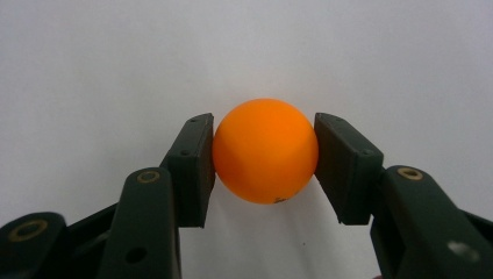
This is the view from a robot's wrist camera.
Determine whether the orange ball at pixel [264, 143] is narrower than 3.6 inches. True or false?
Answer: True
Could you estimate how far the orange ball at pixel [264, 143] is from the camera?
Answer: It's 89 millimeters away.
